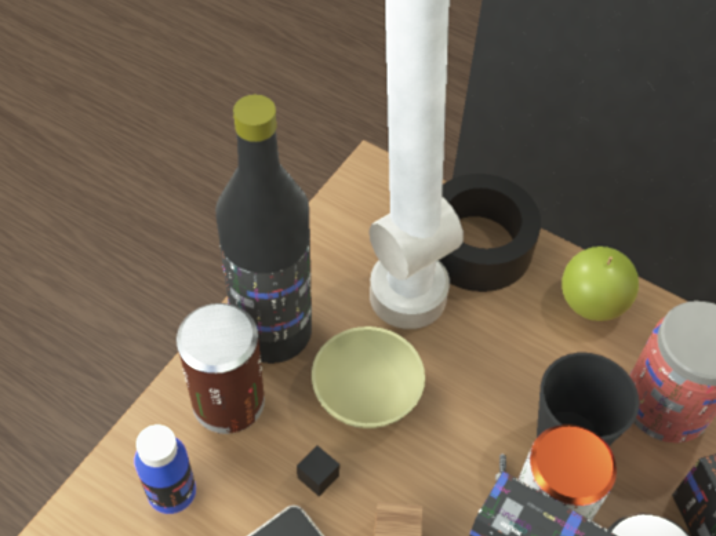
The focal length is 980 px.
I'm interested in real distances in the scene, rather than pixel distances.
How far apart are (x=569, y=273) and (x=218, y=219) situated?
1.150 feet

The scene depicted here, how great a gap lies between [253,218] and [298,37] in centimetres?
159.5

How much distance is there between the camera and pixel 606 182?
1359mm

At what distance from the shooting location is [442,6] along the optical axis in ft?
2.246

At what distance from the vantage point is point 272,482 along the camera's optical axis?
2.815 feet

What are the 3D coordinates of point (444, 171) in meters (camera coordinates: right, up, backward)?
(0.182, 0.202, -2.056)

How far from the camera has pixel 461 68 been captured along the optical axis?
2.234 meters

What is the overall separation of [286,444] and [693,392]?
1.153 ft

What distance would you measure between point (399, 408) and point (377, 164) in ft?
0.985

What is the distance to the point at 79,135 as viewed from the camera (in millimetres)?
2084

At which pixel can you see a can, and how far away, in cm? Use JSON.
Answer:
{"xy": [222, 367], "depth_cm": 78.5}

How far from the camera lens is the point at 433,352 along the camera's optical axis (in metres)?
0.938

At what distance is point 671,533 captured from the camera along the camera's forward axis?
2.644 feet

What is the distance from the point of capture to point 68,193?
1993 mm

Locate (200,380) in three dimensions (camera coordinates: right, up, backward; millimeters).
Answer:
(-129, -92, -803)
